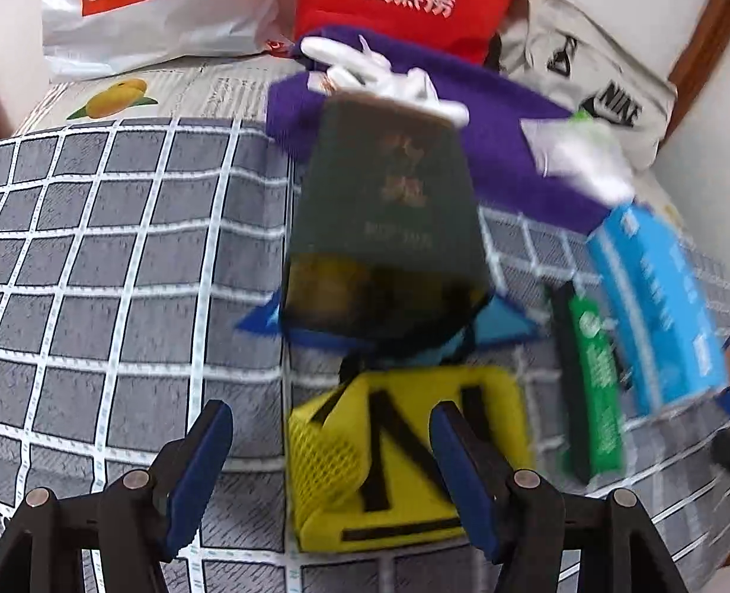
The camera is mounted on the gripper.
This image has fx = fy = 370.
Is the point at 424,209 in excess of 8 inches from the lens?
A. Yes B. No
B
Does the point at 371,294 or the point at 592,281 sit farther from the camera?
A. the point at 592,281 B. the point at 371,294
A
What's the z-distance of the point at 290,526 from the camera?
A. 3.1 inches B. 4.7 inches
B
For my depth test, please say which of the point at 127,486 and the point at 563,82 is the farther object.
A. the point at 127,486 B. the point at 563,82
B
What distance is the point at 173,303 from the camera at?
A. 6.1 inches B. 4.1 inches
A
